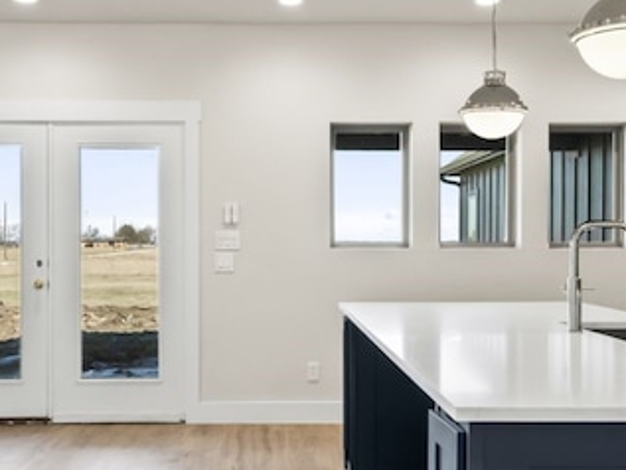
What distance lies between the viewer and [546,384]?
1.73 meters

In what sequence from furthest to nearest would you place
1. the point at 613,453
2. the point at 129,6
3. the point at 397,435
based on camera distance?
the point at 129,6 > the point at 397,435 > the point at 613,453

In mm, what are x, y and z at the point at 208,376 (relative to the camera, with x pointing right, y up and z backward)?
(-669, -902, -5099)

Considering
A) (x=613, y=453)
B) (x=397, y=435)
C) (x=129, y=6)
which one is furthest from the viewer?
(x=129, y=6)

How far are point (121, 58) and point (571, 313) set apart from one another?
3409 millimetres

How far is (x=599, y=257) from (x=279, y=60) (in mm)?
2415

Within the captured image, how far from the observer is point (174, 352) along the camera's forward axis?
5.11 meters

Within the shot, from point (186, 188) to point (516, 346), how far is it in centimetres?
313

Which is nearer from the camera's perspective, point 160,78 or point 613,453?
point 613,453

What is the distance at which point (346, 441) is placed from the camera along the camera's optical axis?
3.85m

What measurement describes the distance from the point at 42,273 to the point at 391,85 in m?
2.53

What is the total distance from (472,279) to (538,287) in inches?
16.5

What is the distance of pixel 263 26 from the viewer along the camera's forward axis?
5196 millimetres

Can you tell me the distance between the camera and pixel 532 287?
5.24m

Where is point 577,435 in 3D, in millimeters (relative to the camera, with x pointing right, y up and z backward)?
(493, -375, -1517)

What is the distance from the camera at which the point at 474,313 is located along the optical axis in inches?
137

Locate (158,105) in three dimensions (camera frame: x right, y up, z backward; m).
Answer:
(-0.98, 0.82, -5.12)

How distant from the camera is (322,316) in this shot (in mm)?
5161

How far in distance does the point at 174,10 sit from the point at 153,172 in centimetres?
101

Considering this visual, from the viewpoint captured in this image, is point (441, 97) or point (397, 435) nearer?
point (397, 435)

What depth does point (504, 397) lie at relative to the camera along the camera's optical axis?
156cm

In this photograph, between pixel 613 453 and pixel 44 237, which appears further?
pixel 44 237

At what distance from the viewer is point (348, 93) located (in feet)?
17.1
